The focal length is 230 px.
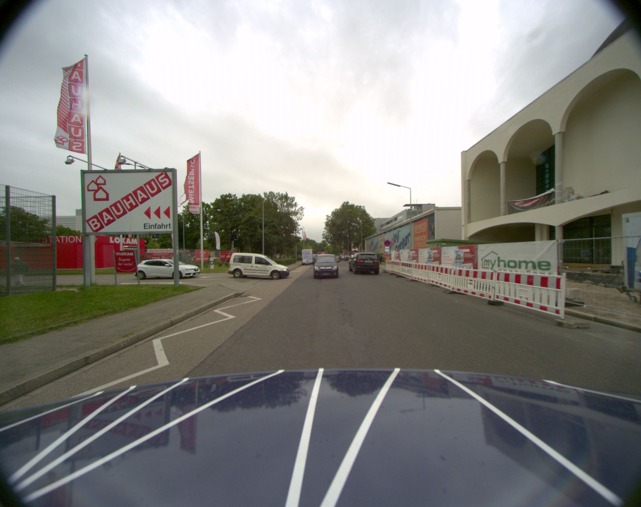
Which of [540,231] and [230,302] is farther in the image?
[540,231]

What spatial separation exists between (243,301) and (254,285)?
487 cm

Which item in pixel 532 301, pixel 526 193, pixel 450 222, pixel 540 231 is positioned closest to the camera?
pixel 532 301

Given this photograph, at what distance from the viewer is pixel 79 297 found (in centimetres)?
856

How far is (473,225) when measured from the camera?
21619mm

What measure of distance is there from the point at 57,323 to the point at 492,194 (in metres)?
29.9

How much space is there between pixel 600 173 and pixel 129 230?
25.2 m

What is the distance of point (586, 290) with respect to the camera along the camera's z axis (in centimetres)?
956

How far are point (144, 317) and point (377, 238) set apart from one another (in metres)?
58.7

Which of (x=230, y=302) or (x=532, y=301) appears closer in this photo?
(x=532, y=301)

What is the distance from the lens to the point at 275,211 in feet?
215

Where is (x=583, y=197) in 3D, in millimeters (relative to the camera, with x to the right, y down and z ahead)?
(16430, -3665, 14156)

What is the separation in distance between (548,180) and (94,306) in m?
33.6

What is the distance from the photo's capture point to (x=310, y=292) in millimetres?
10222

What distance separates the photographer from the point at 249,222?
50458mm

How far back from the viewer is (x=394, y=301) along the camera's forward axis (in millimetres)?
8008

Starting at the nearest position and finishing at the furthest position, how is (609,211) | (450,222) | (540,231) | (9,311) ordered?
(9,311)
(609,211)
(540,231)
(450,222)

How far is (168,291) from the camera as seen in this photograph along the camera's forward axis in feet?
32.5

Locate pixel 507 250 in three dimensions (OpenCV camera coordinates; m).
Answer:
(7.09, -0.21, 8.58)

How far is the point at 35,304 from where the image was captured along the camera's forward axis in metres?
7.18

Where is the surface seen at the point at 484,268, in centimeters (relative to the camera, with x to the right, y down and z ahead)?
(709, 53, 983)

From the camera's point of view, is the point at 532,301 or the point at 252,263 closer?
the point at 532,301

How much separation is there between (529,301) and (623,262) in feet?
10.8
